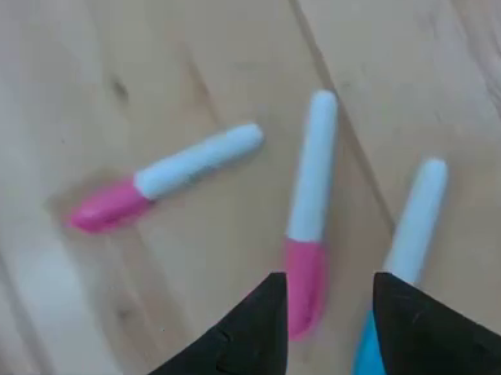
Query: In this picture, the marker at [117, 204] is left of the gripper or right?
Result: left
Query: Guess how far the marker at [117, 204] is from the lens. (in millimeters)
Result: 161 mm
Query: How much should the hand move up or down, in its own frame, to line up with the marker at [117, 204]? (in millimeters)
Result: 2 mm up
